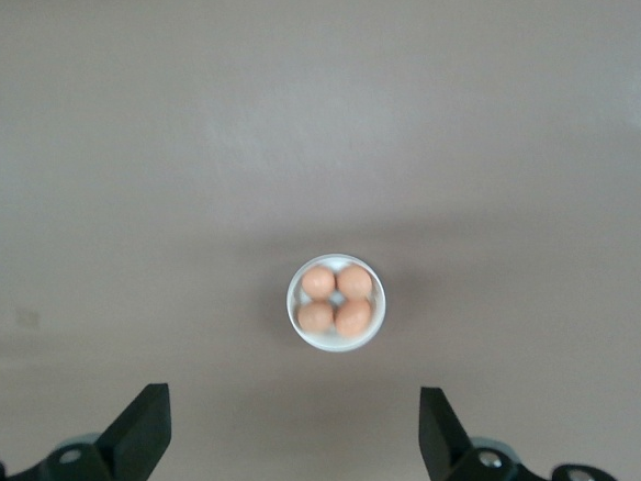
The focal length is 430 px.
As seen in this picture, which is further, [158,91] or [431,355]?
[431,355]

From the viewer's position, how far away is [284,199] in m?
0.543

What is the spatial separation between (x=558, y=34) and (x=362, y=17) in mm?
239

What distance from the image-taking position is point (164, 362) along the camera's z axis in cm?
57.8

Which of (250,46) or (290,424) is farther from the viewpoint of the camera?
(290,424)

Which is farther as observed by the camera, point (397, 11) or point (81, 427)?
point (81, 427)

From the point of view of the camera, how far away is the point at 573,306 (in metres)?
0.561

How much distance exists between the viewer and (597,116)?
1.716ft

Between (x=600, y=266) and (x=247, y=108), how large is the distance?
1.649 feet

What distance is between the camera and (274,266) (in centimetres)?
55.6

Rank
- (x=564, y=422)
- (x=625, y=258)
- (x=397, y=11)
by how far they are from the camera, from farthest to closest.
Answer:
(x=564, y=422) > (x=625, y=258) > (x=397, y=11)

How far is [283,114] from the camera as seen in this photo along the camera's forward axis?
1.728 feet

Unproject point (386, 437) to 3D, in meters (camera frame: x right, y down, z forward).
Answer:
(0.093, 0.277, 0.592)

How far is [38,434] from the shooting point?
1.955 ft

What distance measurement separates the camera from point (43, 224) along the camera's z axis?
0.551m

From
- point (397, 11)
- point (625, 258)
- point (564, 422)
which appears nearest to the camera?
point (397, 11)

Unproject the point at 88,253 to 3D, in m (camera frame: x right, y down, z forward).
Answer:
(-0.304, 0.017, 0.556)

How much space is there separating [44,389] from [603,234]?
0.781 meters

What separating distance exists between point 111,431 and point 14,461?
2.184 feet

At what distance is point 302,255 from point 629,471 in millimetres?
563

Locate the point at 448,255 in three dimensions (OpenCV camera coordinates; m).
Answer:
(0.167, 0.019, 0.552)

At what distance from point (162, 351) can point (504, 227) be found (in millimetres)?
482

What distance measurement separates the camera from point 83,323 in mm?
571
